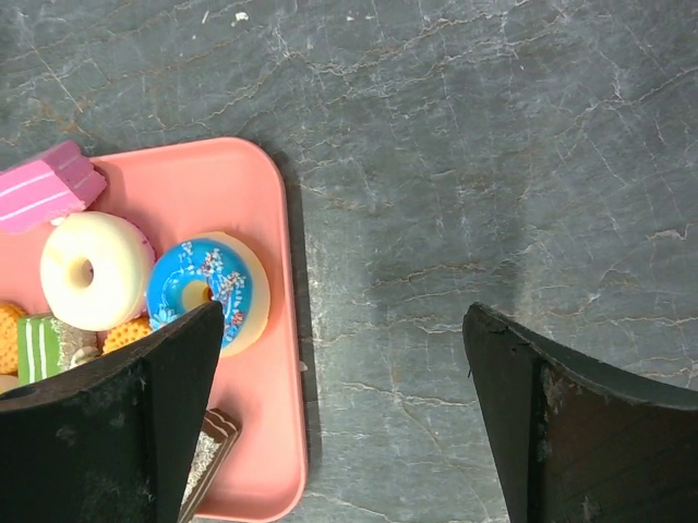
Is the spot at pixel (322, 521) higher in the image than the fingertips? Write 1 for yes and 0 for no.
0

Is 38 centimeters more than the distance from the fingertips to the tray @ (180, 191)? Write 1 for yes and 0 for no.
1

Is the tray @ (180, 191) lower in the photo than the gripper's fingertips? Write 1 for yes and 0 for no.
0

